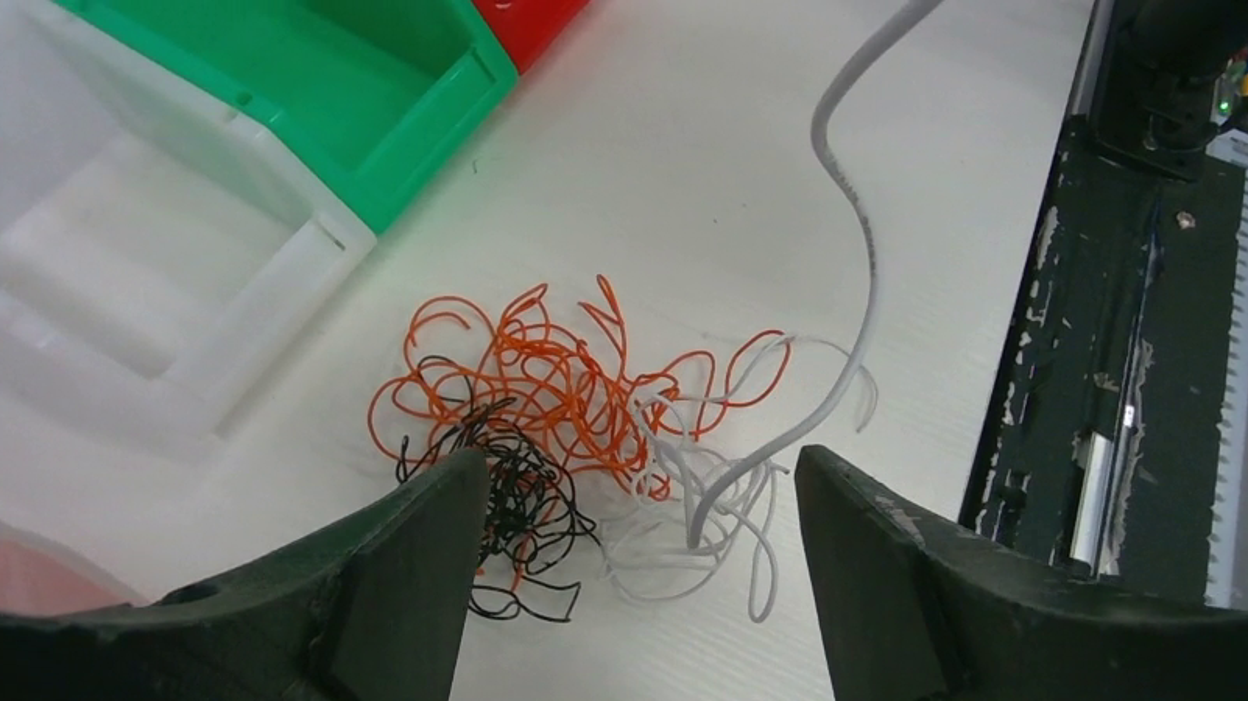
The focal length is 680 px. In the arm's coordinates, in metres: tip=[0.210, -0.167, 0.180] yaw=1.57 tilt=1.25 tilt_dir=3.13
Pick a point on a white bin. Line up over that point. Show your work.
White bin: at (173, 242)
Spot straight below the gripper: (629, 551)
Error right in the image ~ -0.235 m
Error up in the image ~ 0.152 m
Image right, in the arm's axes = (cos(yaw), sin(yaw)) = (cos(1.57), sin(1.57)) = (0.001, 1.000)
Image up, in the arm's axes = (-sin(yaw), cos(yaw)) = (-1.000, 0.001)
Move = error right * image right + error up * image up = -0.235 * (0.001, 1.000) + 0.152 * (-1.000, 0.001) = (-0.152, -0.235) m
Goal = tip + move = (0.210, -0.167) + (-0.152, -0.235) = (0.058, -0.402) m
Distance to move = sqrt((-0.152)**2 + (-0.235)**2) = 0.280 m
Lined up to begin with (within 0.02 m)? 0.280 >= 0.02, so no
